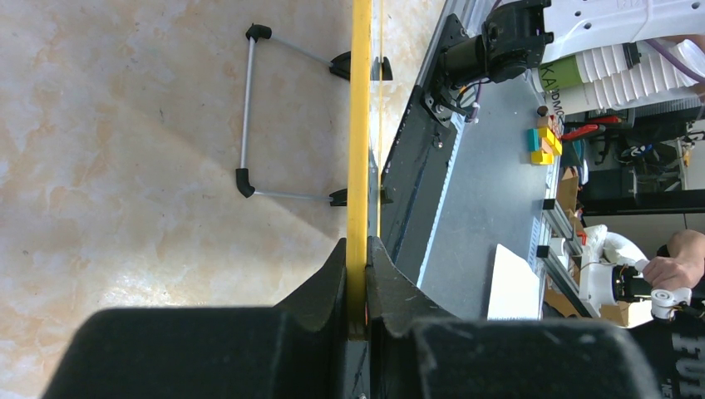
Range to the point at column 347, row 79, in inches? around 16.2 in
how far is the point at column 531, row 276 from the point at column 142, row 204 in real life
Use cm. around 72.9 cm
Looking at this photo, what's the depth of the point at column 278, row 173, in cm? around 33.7 cm
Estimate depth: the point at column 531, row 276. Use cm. around 74.5 cm
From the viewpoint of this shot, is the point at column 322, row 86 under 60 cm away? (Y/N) Y
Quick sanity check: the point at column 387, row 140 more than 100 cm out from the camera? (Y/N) N
